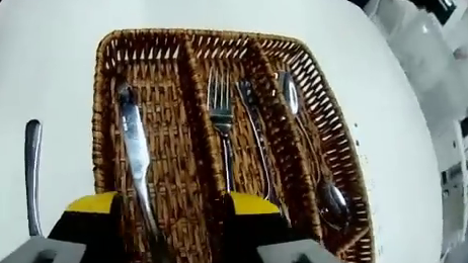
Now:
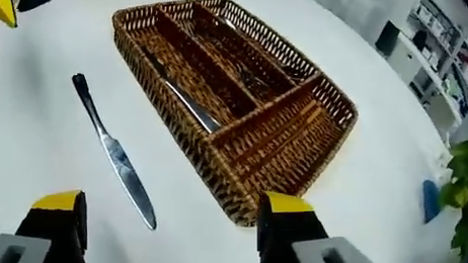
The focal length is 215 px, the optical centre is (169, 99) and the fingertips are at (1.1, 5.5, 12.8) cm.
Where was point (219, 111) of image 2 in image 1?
[196, 261]
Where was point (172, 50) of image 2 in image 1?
[182, 122]
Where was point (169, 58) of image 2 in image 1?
[168, 139]
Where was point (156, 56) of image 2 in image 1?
[149, 130]
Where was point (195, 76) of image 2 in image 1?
[190, 190]
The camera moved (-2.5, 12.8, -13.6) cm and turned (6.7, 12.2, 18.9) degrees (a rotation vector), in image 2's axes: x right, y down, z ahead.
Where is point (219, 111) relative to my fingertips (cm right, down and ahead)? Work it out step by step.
Same point in image 1: (196, 261)
Lens distortion: too large to triangulate
Depth ~ 27.0 cm
Right of the camera ~ 6.4 cm
Down from the camera ~ 1.6 cm
From the fingertips = (right, down, depth) - fingertips = (6.4, 1.6, 27.0) - (1.1, 5.5, 12.8) = (5.3, -3.9, 14.2) cm
Is that point where the fingertips would close? no
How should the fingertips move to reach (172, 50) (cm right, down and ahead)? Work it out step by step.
Same point in image 1: (182, 122)
Lens distortion: small
Without the rotation = (182, 122) rotated by (-6.7, -12.2, -18.9) degrees = (148, 150)
Shift in y = 150 - 50 = 100 px
Pixels from centre = 150 - 99 = 51 px
Depth = (focal length * move down - pixels from centre * move ahead) / shift = (215 * 12.8 - 51 * (-13.6)) / 100 = (2752 - (-693.6)) / 100 = 3445.6 / 100 = 34.5 cm
Right of the camera ~ 0.5 cm
Down from the camera ~ -8.0 cm
From the fingertips = (right, down, depth) - fingertips = (0.5, -8.0, 34.5) - (1.1, 5.5, 12.8) = (-0.6, -13.5, 21.7) cm
Is that point where the fingertips would close? no
